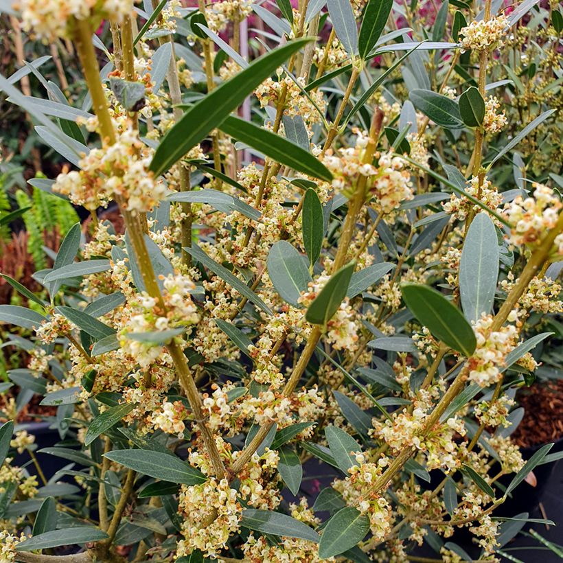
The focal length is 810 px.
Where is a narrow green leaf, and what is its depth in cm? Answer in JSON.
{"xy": [217, 108], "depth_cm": 25.1}
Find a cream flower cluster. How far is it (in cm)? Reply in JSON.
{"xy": [115, 176], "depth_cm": 25.4}
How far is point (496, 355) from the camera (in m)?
0.279
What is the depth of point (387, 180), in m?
0.267
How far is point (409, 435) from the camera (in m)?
0.323
